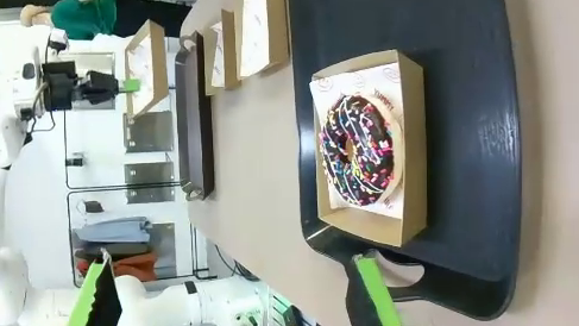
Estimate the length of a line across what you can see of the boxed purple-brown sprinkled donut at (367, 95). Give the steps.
Physical size ~ 14.7 cm
Edge pixels: (365, 56), (374, 240)
Size in the image = sqrt((374 - 365)**2 + (240 - 56)**2) = 184 px
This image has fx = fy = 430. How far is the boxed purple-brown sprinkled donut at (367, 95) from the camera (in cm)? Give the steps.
Depth = focal length * physical size / size in the image = 430 * 14.7 / 184 = 34.4 cm
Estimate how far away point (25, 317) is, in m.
0.890
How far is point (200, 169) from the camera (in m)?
1.027
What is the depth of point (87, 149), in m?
4.087
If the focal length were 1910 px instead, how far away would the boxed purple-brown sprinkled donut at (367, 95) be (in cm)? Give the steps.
Depth = focal length * physical size / size in the image = 1910 * 14.7 / 184 = 152.6 cm
